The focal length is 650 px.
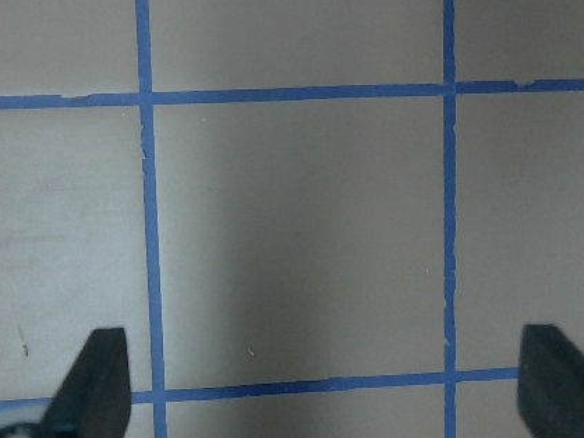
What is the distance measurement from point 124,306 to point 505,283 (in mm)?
310

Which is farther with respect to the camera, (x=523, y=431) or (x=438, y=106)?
(x=523, y=431)

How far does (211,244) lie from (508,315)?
253 mm

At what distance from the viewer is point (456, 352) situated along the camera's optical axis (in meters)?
0.552

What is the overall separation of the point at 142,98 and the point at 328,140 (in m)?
0.147

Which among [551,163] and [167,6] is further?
[551,163]

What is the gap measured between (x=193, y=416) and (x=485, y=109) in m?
0.341

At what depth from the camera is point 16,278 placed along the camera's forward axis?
0.505 m

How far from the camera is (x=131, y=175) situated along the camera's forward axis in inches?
19.74

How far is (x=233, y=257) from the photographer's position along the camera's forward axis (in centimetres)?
52.0

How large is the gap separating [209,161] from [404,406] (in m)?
0.260

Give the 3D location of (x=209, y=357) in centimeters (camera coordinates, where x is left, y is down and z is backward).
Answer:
(6.6, 11.1, -53.1)

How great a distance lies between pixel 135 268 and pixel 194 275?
0.046 meters

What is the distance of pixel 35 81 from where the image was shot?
19.02 inches

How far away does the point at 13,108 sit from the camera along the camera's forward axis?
0.485 metres

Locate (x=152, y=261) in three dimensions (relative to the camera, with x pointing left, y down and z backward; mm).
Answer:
(110, 33, -514)

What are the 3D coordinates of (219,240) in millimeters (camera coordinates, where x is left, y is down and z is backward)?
(57, 17, -517)

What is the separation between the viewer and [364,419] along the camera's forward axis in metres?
0.553

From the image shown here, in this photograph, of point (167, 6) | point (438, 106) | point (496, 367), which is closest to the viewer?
point (167, 6)

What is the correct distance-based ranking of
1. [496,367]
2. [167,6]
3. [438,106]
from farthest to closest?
[496,367] → [438,106] → [167,6]

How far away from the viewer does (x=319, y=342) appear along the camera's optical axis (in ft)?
1.765

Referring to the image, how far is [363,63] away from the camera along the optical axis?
1.657ft

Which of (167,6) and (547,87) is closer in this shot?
(167,6)
